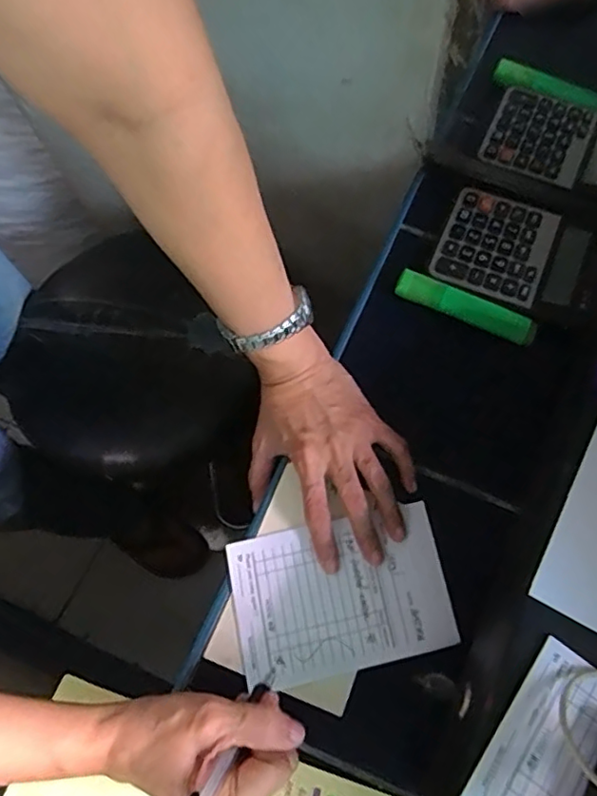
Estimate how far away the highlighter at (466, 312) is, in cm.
46.4
